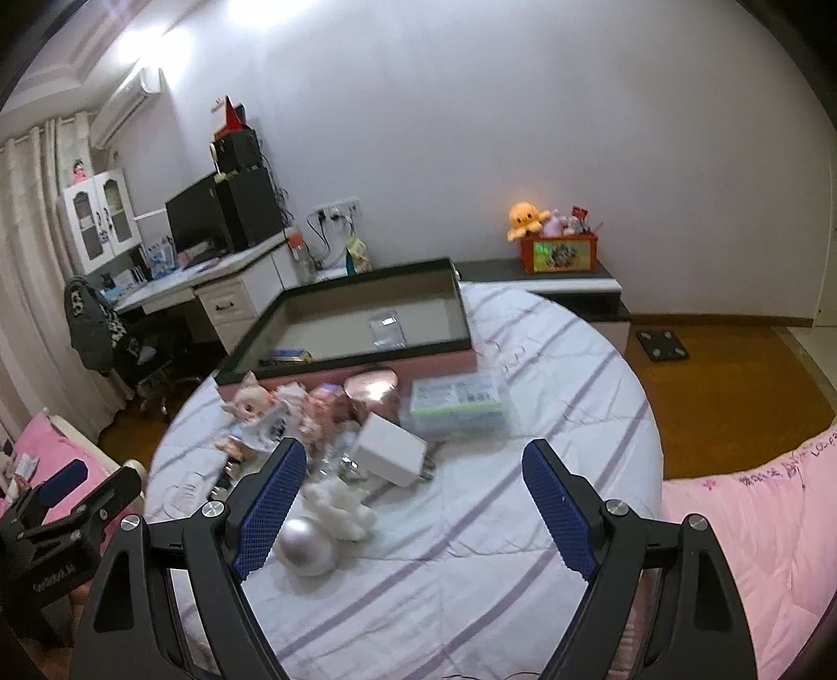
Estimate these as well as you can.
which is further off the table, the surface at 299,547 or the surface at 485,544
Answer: the surface at 299,547
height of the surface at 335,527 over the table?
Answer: 2.8 centimetres
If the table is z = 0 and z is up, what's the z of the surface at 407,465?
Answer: 1.9 centimetres
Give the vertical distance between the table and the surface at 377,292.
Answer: 1.8 centimetres
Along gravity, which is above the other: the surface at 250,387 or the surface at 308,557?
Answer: the surface at 250,387
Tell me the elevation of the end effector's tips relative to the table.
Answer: 10.2 centimetres
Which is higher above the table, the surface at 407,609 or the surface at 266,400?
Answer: the surface at 266,400
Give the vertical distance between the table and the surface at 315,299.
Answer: 2.7 centimetres
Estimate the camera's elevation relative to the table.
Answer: 20.4 centimetres
